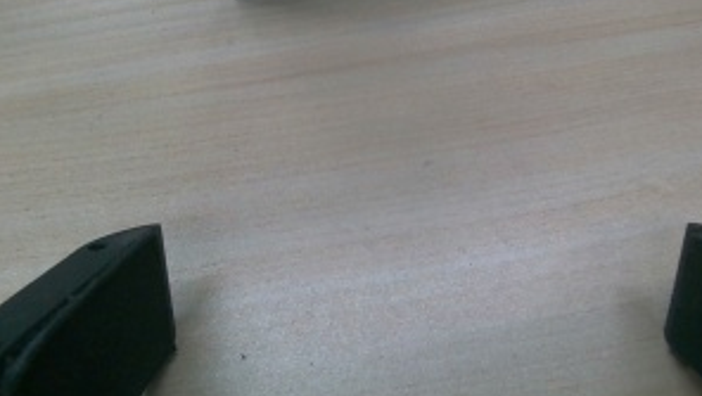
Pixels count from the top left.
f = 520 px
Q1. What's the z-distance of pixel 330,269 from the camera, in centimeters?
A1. 10.8 centimeters.

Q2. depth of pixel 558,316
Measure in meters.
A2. 0.102 meters.

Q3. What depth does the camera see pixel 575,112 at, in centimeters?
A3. 12.4 centimeters.

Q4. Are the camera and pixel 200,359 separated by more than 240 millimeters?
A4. No.

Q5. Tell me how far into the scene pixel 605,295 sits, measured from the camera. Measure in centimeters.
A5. 10.4 centimeters.

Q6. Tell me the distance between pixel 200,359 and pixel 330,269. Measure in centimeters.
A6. 3.1 centimeters.

